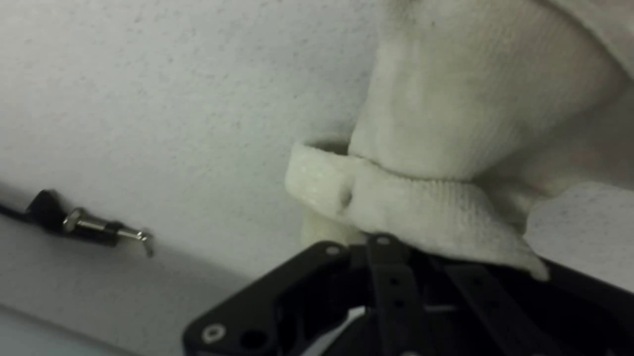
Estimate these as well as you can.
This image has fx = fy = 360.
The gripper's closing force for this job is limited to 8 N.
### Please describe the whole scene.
A light, speckled surface fills most of the view, and a bunched white textile extends from the upper right towards a dark gripper at the bottom. On the left lies a small black and silver object with a bent metallic tip and a dark cable. The image is somewhat blurred.

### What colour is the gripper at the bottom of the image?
Black.

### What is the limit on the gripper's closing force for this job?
The closing force is limited to 8 N.

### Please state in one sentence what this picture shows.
A black gripper is positioned at a white, crumpled piece of fabric on a pale speckled surface, with a small black and metallic object attached to a cable at the left.

### How far from the camera would you say the cloth at (470, 93) is in inches? Just the number.
5.5

### Which is the closer of the two, the point at (41, 44) or the point at (150, 216)?
point at (41, 44)

### How far off is the point at (605, 141) from whoever took this picture in inches? Just the number.
6.5

